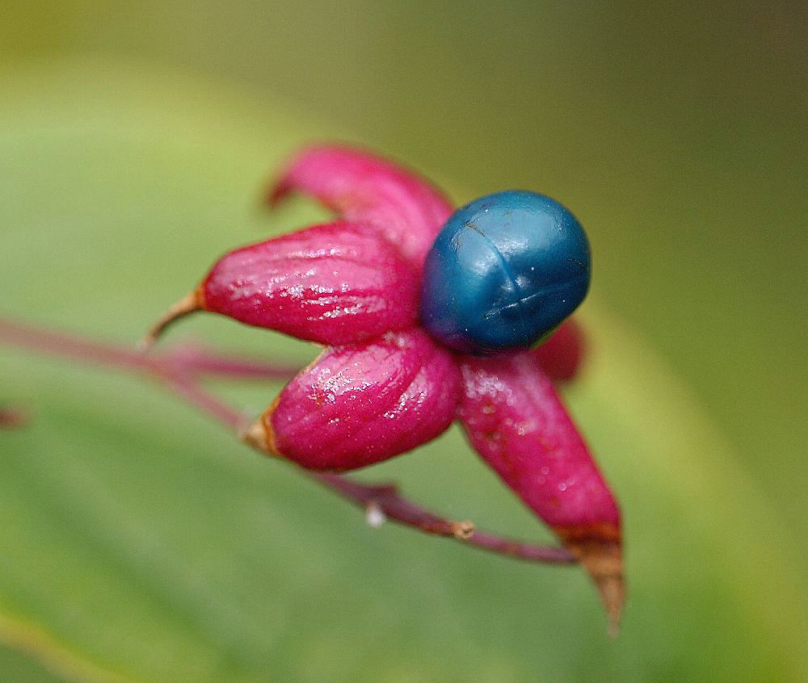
Input: is the camera less than 0.04 meters away from the magenta sepal near (545, 463)
A. No
B. Yes
Output: A
Input: Say the depth of the blue-green fruit.
A. 0.117 meters
B. 0.465 meters
C. 0.233 meters
D. 0.059 meters
Output: D
Input: In this photo, does point (502, 402) lie less than 0.03 meters from the point the shot was taken from?
A. Yes
B. No
Output: B
Input: Say the depth of point (284, 586).
A. 0.035 meters
B. 0.016 meters
C. 0.076 meters
Output: C
Input: The magenta sepal near (545, 463) is how far from the blue-green fruit near (504, 273)?
Output: 0.008 meters
Input: How far is point (77, 579) to point (284, 586)?
Output: 0.010 meters
